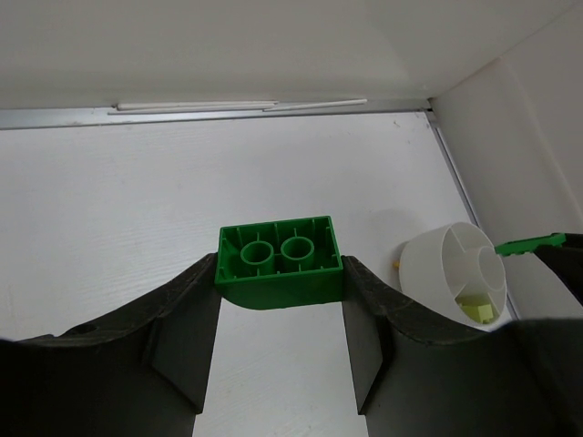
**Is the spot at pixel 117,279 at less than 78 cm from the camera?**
yes

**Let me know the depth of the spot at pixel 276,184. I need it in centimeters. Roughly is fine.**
It's roughly 48 cm from the lens.

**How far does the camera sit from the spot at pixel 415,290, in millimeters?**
I'd estimate 497 mm.

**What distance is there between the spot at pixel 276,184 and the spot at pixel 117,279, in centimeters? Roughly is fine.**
They're about 23 cm apart.

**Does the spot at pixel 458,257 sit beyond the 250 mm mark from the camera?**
yes

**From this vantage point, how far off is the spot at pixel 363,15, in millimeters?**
That's 419 mm.

